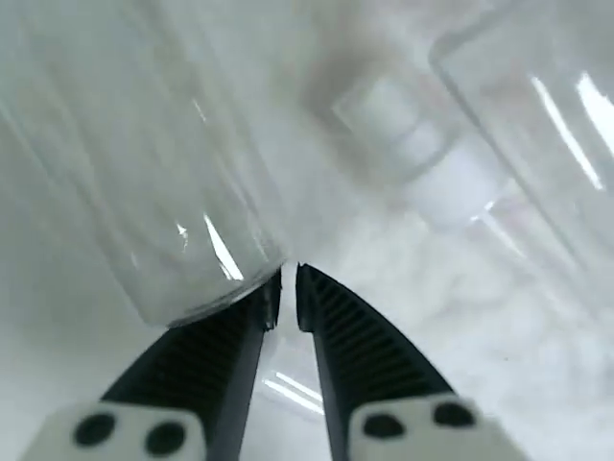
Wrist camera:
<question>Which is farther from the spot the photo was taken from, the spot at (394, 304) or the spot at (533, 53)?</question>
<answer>the spot at (394, 304)</answer>
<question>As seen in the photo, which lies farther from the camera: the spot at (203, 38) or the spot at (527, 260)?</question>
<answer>the spot at (527, 260)</answer>
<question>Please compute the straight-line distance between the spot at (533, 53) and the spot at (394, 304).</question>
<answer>7.9 centimetres</answer>
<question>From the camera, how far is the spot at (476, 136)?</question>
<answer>11.8 centimetres</answer>
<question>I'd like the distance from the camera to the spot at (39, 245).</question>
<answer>12.9 centimetres</answer>
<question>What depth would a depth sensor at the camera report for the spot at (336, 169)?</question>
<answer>12.1 centimetres</answer>
